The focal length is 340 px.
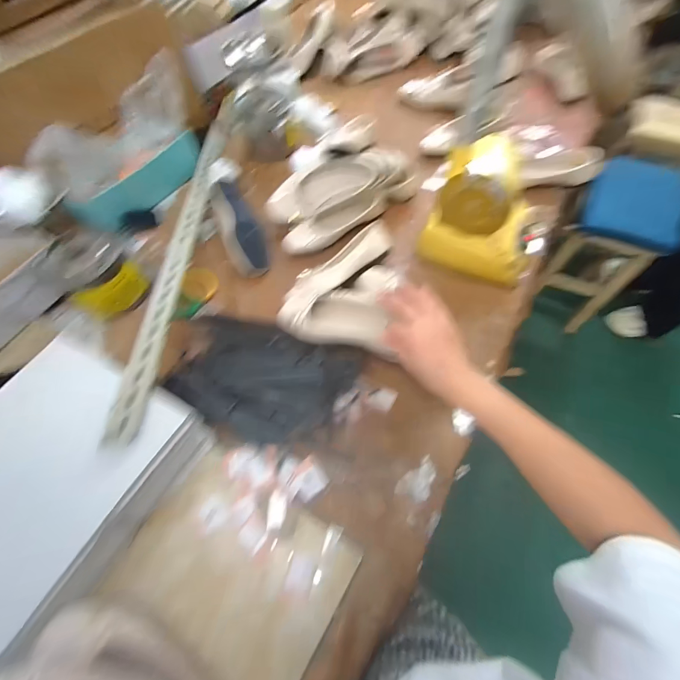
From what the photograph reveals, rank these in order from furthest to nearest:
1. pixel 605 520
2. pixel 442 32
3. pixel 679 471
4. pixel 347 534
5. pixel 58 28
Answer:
pixel 679 471, pixel 442 32, pixel 58 28, pixel 347 534, pixel 605 520

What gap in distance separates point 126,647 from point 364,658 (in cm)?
27.2

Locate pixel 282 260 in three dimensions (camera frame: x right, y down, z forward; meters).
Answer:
(-0.123, -0.170, 0.734)

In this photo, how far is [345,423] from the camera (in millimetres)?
553

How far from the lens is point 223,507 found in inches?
19.06

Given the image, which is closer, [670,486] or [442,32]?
[442,32]

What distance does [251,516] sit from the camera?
0.477m

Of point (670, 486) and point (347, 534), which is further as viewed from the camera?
point (670, 486)

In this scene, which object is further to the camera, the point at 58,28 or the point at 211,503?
the point at 58,28

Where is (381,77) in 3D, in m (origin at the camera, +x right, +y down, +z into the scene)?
(0.131, -0.821, 1.069)

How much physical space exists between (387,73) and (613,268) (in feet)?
3.588

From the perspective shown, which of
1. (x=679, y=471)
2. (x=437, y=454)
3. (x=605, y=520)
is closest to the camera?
(x=605, y=520)

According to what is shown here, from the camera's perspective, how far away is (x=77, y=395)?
2.018ft

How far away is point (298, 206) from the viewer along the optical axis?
0.735 meters

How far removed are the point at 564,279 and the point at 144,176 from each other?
5.032 feet

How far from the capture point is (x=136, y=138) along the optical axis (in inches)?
30.08

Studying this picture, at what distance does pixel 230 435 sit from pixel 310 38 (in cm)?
117.8

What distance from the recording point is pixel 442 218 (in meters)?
0.649

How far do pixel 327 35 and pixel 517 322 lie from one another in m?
1.049

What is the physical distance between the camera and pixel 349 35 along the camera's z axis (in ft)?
3.387

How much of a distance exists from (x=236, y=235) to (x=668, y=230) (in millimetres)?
1216

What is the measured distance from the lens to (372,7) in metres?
1.025

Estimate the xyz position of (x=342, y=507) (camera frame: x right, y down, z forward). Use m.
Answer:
(0.003, 0.238, 0.486)
